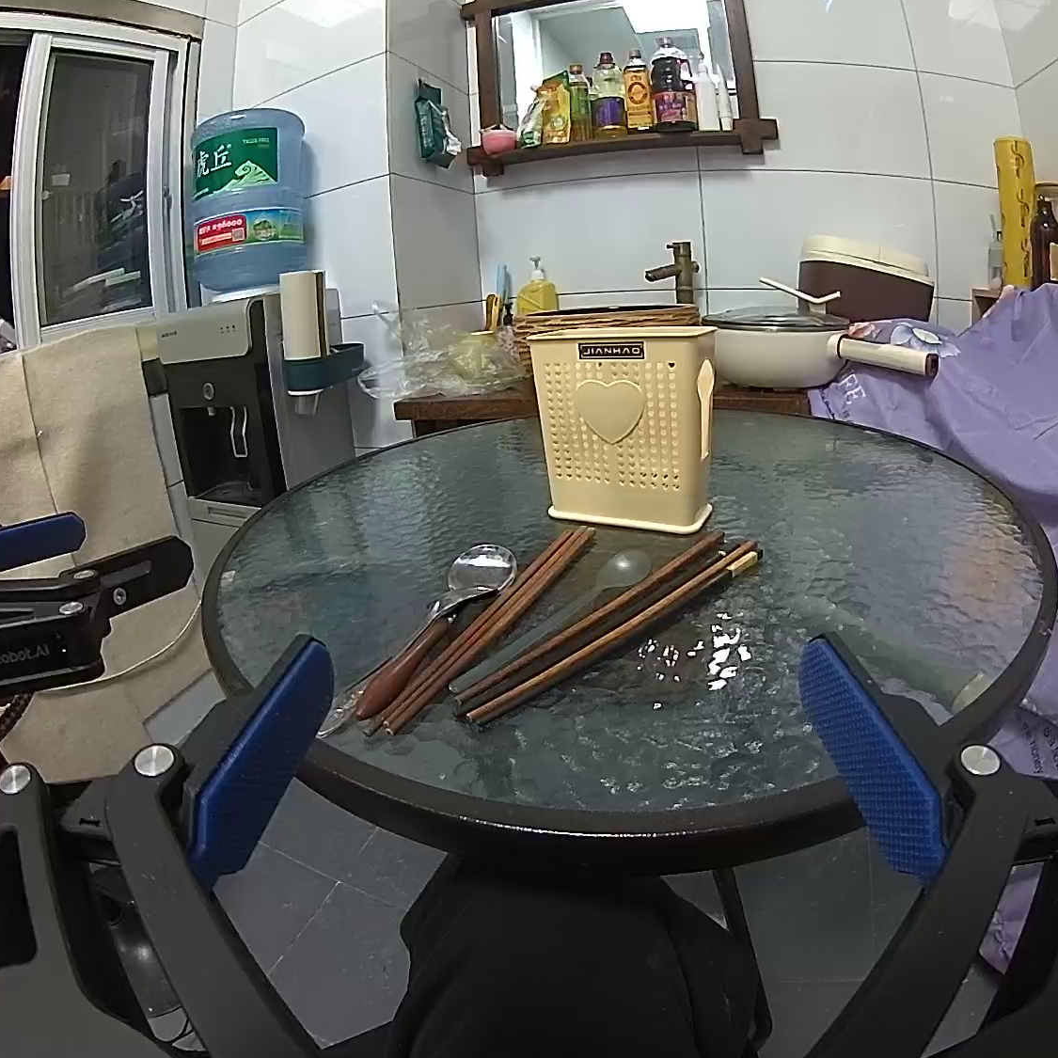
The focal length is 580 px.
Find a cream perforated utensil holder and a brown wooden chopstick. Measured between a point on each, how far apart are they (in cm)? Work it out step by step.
Cream perforated utensil holder: pixel (622, 395), depth: about 43.5 cm
Brown wooden chopstick: pixel (742, 557), depth: about 39.4 cm
Gap in the image plane: about 14.4 cm
Depth gap = 43.5 - 39.4 = 4.1 cm
Total distance = sqrt(gap in the image plane^2 + depth gap^2) = sqrt(14.4^2 + 4.1^2) = 15.0 cm
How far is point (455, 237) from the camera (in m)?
1.353
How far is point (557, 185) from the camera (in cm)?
136.5
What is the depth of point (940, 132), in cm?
101.9
